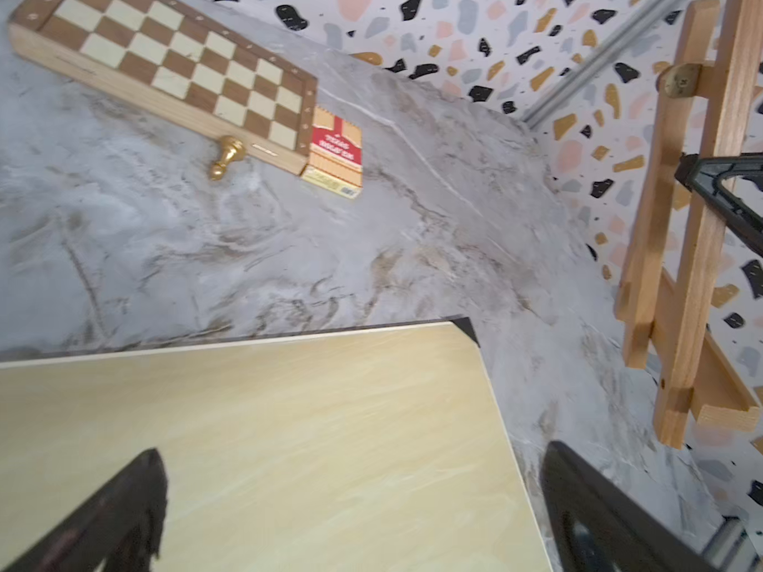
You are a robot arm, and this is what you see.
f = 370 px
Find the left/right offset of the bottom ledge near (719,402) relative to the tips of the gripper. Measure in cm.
right 23.6
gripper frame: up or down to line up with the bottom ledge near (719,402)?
down
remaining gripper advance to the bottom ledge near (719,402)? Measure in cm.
11.3
